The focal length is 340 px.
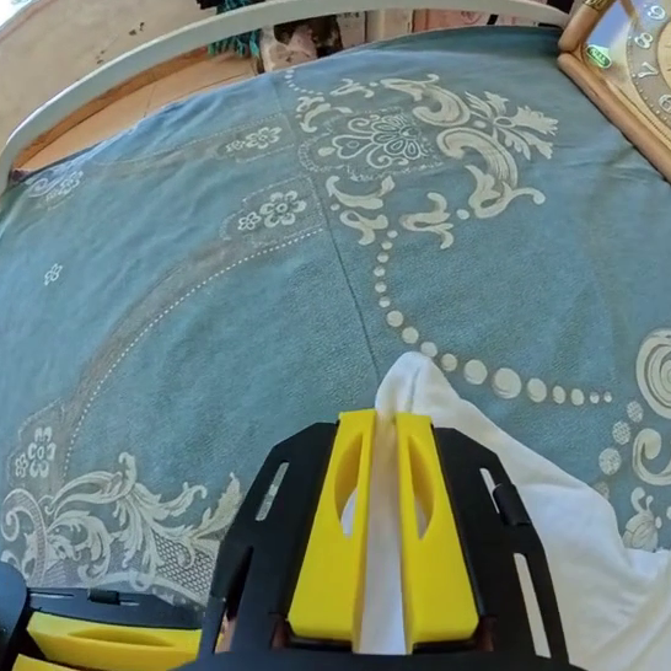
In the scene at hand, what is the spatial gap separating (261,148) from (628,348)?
15.16 inches

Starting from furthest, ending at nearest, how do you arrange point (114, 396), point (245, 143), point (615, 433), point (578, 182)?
point (245, 143), point (578, 182), point (114, 396), point (615, 433)

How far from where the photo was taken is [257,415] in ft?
0.722

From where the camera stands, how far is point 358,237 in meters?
0.275

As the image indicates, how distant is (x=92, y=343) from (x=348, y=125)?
0.318 m

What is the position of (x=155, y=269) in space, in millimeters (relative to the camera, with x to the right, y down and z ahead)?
(-156, -63, 288)

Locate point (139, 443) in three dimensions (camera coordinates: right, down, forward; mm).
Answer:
(-143, 68, 222)

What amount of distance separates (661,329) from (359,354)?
26.0cm

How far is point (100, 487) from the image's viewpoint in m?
0.210

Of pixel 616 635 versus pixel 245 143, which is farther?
pixel 245 143

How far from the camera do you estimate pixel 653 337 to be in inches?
8.36

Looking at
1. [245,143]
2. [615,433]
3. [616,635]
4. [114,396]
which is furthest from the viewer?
[245,143]

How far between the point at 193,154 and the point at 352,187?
0.194 m

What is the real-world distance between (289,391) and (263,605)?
0.173m

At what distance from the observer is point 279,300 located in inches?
10.10

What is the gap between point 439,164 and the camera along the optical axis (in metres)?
0.308

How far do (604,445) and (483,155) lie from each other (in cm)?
28.8

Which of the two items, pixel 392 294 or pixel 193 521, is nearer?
pixel 193 521

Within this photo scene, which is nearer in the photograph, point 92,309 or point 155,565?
point 155,565

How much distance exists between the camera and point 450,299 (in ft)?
0.795

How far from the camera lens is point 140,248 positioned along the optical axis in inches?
11.90

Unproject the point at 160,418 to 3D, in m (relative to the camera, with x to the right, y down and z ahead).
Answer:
(-0.126, 0.052, 0.228)

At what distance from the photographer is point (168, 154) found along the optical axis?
366 mm
